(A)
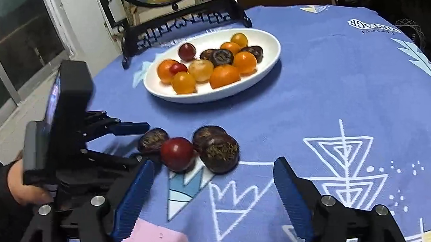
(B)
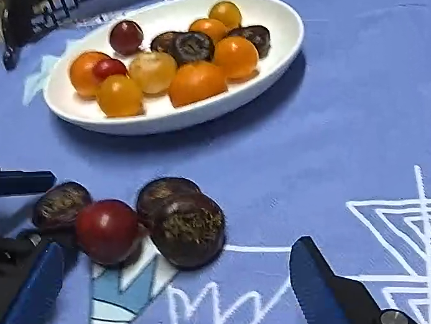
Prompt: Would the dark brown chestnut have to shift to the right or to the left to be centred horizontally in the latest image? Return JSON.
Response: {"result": "right"}

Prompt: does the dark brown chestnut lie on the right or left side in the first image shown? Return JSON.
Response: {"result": "left"}

